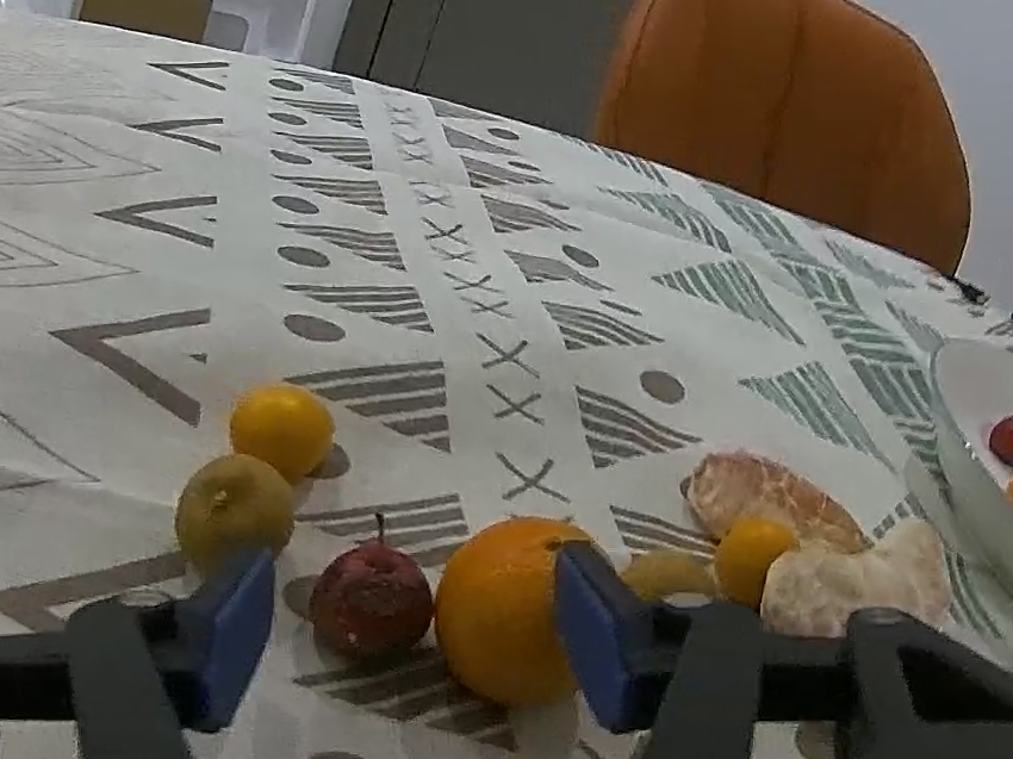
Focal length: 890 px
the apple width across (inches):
1.0
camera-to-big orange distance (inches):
6.7
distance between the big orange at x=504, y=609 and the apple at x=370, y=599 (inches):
1.1
